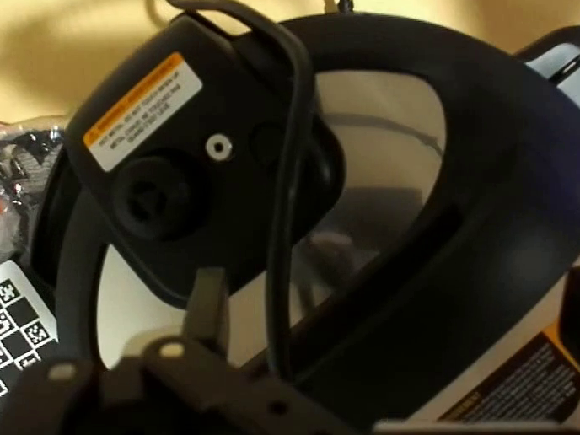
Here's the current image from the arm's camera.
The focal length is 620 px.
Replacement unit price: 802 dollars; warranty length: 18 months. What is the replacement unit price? The replacement unit price is 802 dollars.
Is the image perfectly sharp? No, the image is somewhat soft and grainy.
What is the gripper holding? The gripper doesn't appear to be clearly holding anything.
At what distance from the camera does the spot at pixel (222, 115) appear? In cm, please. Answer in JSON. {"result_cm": 23.1}
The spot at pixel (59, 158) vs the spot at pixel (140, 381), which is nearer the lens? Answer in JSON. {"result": "spot at pixel (140, 381)"}
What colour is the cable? The cable is black.
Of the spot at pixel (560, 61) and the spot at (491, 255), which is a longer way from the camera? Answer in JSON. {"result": "spot at pixel (560, 61)"}
